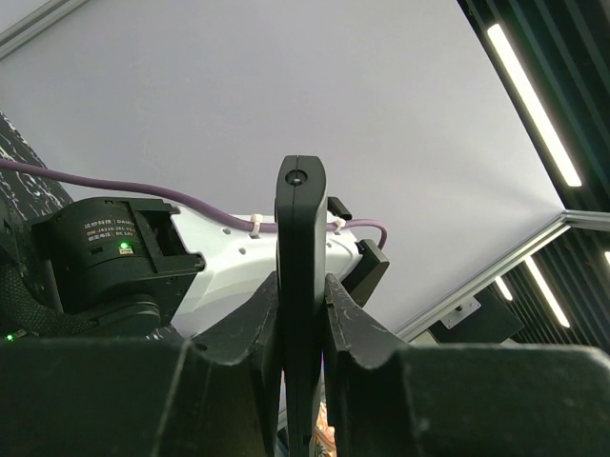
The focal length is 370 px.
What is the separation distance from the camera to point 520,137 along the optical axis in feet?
2.935

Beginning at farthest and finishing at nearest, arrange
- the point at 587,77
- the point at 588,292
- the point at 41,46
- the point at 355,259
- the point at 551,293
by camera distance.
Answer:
the point at 551,293 > the point at 588,292 > the point at 587,77 > the point at 41,46 > the point at 355,259

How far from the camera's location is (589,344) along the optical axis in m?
3.553

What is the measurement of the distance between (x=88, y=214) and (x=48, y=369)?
0.684 ft

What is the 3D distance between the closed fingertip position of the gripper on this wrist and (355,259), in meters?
0.206

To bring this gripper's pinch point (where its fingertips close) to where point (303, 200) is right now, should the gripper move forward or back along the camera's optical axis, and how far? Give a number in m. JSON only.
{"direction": "back", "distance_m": 0.058}

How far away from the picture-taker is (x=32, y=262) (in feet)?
0.621

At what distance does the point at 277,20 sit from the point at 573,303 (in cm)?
384.2

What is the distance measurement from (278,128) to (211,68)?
0.193m

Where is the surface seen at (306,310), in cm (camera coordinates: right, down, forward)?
(0.0, 2.1, 10.0)

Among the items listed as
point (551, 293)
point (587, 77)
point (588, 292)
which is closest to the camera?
point (587, 77)

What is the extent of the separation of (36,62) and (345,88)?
0.657 m

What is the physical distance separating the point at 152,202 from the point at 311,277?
18.4 cm

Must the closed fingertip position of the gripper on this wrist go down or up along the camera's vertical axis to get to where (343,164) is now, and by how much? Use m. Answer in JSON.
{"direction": "up", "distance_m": 0.177}

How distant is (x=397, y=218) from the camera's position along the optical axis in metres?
0.895

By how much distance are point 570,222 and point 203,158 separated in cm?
90.9

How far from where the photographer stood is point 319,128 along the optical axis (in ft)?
2.776

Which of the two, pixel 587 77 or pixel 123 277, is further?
pixel 587 77

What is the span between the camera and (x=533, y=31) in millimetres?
2098

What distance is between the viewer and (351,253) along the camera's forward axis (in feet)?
1.126

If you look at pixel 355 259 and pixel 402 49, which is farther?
pixel 402 49

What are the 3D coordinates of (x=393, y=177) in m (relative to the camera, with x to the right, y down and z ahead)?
(0.205, -0.129, 0.879)

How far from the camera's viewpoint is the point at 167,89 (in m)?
0.803

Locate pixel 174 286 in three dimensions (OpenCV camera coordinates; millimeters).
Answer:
(-78, 32, 220)

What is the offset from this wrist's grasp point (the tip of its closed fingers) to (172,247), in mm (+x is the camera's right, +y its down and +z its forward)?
(-82, -10, 83)

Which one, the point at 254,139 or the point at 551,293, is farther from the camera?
the point at 551,293

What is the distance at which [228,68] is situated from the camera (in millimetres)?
809
